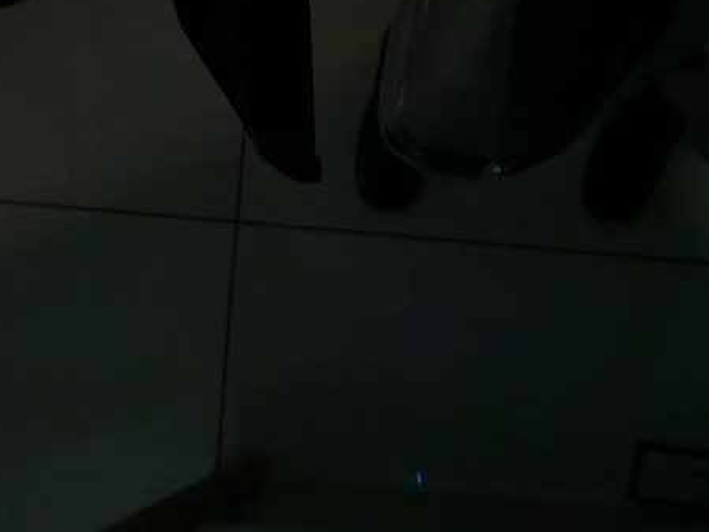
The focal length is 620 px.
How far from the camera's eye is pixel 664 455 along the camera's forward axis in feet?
2.115

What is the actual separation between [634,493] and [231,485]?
41.1 cm

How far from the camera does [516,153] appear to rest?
0.340 feet

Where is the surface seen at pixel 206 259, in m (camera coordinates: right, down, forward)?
(-0.153, -0.007, 0.641)

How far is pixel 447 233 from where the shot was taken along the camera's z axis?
638 mm

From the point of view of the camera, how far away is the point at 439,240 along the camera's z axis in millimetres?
639

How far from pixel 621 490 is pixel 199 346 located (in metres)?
0.463

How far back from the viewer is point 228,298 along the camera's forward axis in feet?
2.115

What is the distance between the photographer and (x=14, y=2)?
2.029 feet

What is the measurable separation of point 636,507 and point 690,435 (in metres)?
0.094

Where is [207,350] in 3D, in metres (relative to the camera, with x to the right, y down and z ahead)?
(-0.153, 0.088, 0.649)

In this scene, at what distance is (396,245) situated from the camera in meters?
0.639

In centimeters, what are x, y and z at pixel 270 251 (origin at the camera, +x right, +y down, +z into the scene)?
(-8.7, -1.5, 64.2)

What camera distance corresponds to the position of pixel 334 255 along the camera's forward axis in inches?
25.24

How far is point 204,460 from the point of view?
0.656 m
